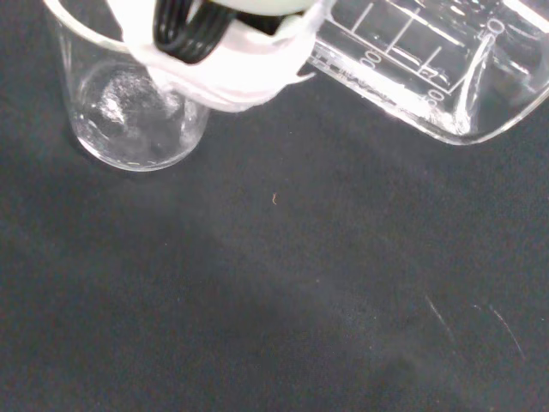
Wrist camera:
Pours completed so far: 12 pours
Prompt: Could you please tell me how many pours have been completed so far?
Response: 12 pours

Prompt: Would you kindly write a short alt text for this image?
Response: Clear containers and gripper above dark surface

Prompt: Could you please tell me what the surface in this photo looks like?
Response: Dark, nearly black, with light scratches

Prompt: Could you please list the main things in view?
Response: Clear glass, clear container with markings, part of a gripper

Prompt: Which is farther away in this picture, the surface at 68,56 or the surface at 29,160?
Response: The surface at 29,160.

Prompt: What is the distance between the camera and the point at 141,227? Roughly is fine.
Response: 0.24 meters.

